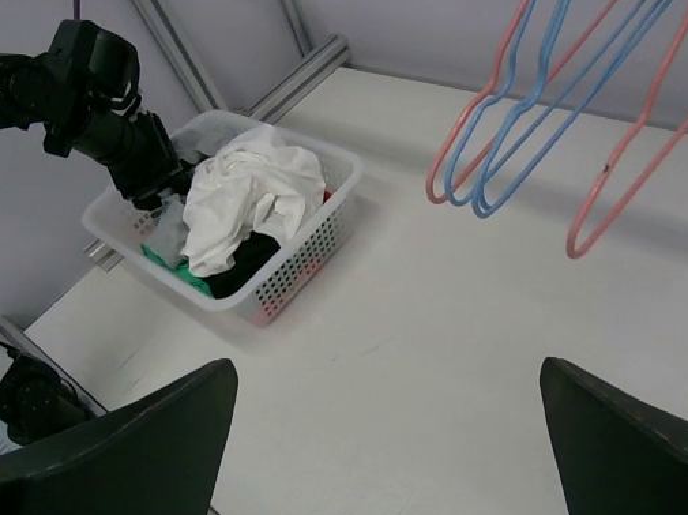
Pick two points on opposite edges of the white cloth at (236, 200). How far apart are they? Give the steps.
Physical size ≈ 17.2 cm
Edges: (186, 224), (319, 163)
Size in pixels = √((319 - 186)² + (224 - 163)²) = 146 px
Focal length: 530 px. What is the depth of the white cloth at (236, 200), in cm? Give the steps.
Distance from the camera = focal length · physical size / size in pixels = 530 · 17.2 / 146 = 62.4 cm
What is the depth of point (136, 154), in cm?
59.4
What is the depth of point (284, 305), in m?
0.68
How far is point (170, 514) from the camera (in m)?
0.11
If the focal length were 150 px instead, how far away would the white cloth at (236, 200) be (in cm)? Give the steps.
Distance from the camera = focal length · physical size / size in pixels = 150 · 17.2 / 146 = 17.7 cm
